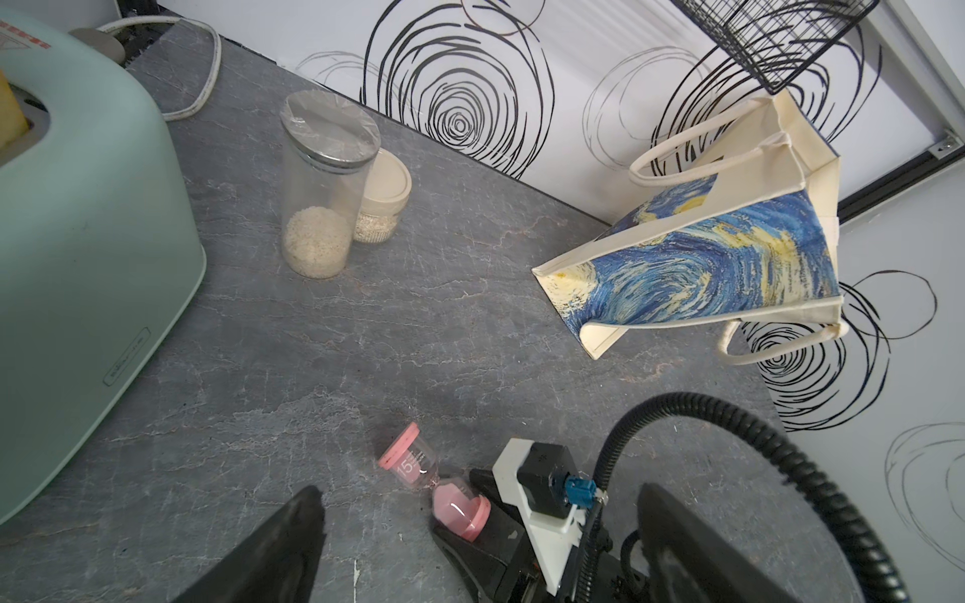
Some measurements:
can u tell if the tall jar near x=333, y=141 is left or right of gripper
Answer:
left
Ignoring left-right and up-down, how far ahead of the fingers along the approach axis is the tall jar near x=333, y=141?
Answer:
206 millimeters
Does the canvas bag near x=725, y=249 appear on the left or right relative to the tool tip?
Answer:
right
Which one, up or down in the camera frame, makes the tool point straight at the tall jar near x=333, y=141?
Answer:
up
camera to the canvas bag distance pls
Answer:
376 millimeters
